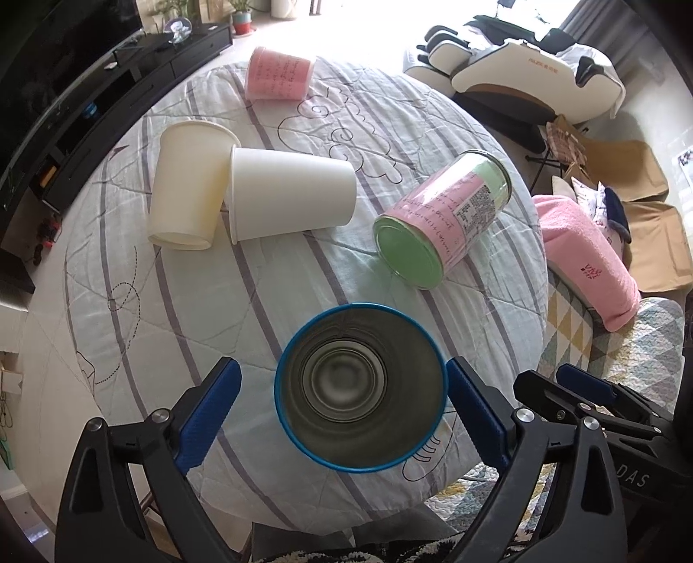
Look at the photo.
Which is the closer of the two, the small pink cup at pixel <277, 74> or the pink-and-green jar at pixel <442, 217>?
pink-and-green jar
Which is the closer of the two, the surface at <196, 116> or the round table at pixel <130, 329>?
round table at pixel <130, 329>
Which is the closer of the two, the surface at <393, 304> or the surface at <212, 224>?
surface at <212, 224>
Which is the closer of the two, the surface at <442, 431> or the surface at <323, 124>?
surface at <442, 431>
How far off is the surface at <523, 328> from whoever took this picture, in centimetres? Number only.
22.8
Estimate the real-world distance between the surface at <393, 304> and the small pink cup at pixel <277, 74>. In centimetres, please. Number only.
25.5
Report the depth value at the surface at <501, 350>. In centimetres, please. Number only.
21.8
